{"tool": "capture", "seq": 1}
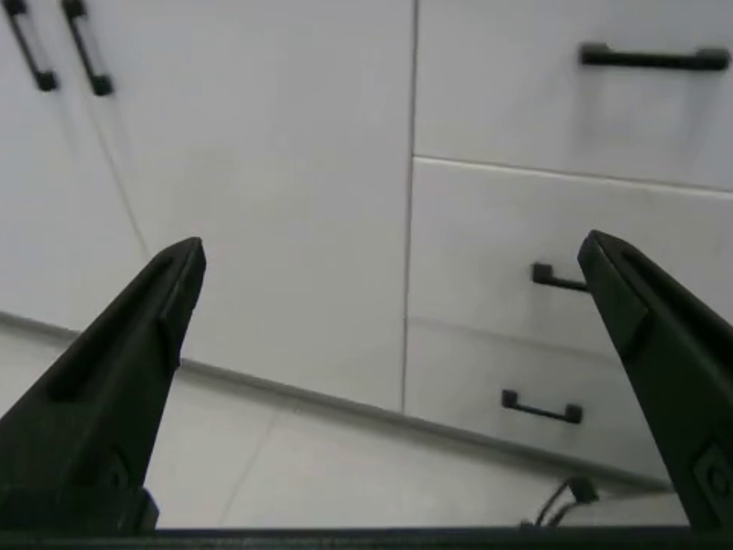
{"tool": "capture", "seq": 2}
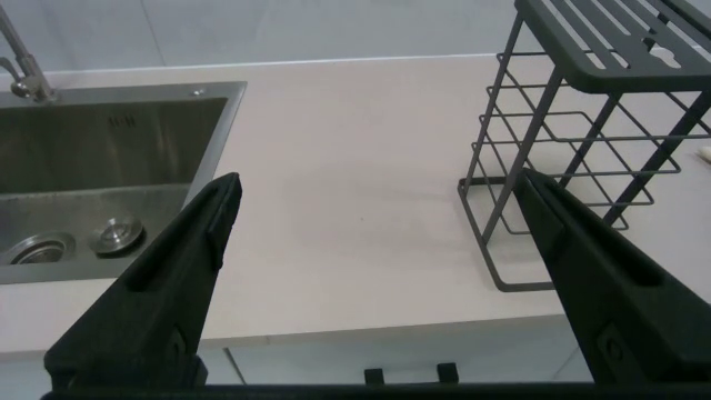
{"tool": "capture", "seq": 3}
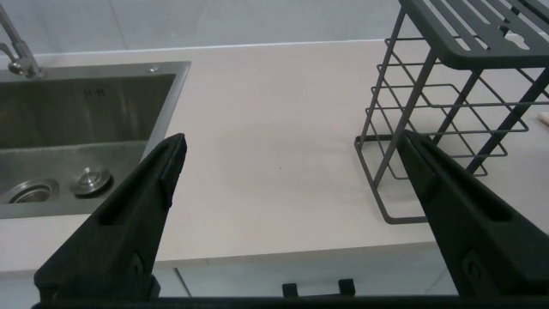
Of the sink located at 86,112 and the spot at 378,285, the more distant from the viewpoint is the sink located at 86,112.
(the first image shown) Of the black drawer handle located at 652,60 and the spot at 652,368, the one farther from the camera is the black drawer handle located at 652,60.
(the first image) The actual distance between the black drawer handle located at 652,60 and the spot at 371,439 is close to 63.7 centimetres.
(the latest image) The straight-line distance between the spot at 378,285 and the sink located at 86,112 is 66.9 centimetres.
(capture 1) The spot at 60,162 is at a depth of 63.1 centimetres.
